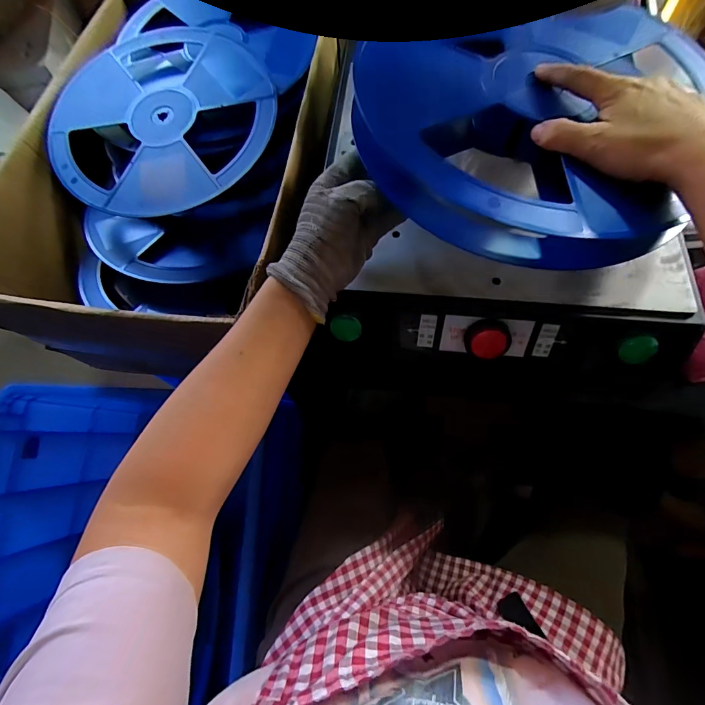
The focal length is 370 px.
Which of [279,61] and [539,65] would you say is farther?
[279,61]

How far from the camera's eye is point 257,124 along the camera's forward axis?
510mm

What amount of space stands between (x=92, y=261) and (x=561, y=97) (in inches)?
24.51

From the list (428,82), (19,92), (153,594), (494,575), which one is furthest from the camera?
(19,92)

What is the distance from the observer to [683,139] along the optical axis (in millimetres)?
235

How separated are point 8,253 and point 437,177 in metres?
0.570

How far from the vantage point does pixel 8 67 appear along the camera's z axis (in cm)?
114.3

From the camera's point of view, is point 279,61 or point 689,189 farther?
point 279,61

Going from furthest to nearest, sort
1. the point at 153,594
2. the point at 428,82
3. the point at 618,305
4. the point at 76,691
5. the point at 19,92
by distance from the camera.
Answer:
1. the point at 19,92
2. the point at 618,305
3. the point at 428,82
4. the point at 153,594
5. the point at 76,691

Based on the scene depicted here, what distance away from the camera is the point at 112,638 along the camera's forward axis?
0.186 m

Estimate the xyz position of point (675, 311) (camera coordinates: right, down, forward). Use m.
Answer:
(0.297, -0.038, 0.342)

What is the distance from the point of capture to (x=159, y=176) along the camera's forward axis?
504 mm

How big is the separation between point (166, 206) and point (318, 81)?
0.942 ft

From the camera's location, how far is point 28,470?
2.440ft

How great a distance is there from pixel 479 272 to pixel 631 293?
0.462ft

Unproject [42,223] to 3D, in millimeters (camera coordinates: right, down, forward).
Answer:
(-457, -190, 549)

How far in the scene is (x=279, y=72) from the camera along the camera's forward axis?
561 mm

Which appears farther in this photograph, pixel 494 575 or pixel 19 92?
pixel 19 92

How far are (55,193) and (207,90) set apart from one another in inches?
11.03

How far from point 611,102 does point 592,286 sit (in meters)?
0.153

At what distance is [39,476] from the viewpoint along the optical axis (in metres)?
0.774

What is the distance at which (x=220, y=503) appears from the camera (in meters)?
0.285

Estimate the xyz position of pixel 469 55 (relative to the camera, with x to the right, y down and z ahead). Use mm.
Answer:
(105, -265, 332)
